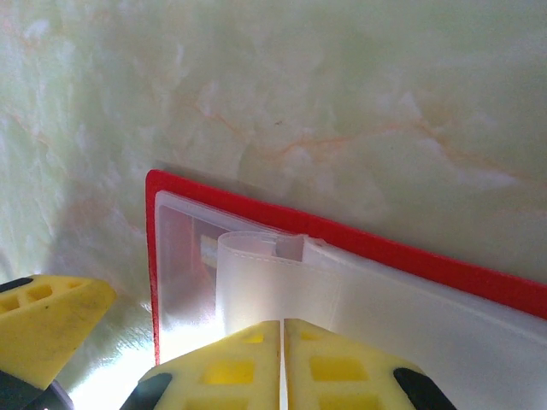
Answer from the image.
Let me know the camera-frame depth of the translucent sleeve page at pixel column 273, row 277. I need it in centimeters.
10.5
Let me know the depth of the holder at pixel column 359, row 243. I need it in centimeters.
9.1
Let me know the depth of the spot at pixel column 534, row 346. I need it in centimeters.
7.2
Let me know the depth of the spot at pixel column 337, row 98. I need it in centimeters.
8.8
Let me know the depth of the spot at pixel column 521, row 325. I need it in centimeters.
7.3
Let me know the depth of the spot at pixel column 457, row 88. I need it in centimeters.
7.2
